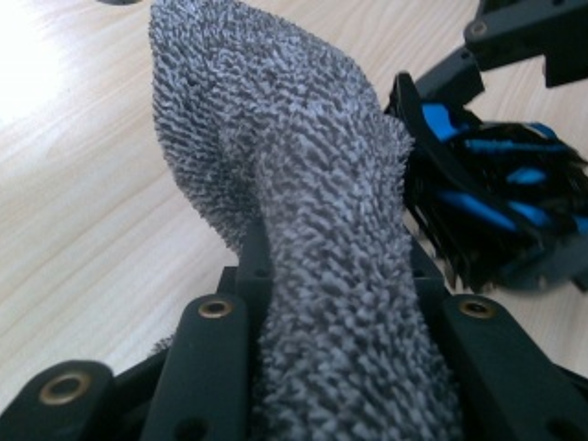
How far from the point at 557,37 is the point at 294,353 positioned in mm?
140

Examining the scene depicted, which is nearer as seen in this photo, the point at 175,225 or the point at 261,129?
the point at 261,129

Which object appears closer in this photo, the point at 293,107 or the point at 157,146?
the point at 293,107

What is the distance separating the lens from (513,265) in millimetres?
112

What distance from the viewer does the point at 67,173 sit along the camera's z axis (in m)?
0.211

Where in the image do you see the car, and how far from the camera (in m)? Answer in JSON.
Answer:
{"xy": [491, 204], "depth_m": 0.110}

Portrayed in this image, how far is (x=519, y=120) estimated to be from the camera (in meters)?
0.313

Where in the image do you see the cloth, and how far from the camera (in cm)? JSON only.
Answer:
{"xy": [309, 184], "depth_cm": 7.6}

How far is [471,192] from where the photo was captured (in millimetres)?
113

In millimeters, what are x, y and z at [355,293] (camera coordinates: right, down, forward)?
(10, 12, 65)

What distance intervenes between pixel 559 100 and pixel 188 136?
349 millimetres

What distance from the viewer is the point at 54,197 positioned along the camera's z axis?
202 millimetres

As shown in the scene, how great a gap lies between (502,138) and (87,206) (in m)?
0.191

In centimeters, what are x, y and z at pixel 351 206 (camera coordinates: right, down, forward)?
(1.1, -0.3, 7.4)

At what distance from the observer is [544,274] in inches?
4.36

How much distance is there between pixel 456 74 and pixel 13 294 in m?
0.205

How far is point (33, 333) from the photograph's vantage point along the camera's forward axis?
6.66 inches

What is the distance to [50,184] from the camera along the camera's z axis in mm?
205

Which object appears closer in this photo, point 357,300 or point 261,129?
point 357,300
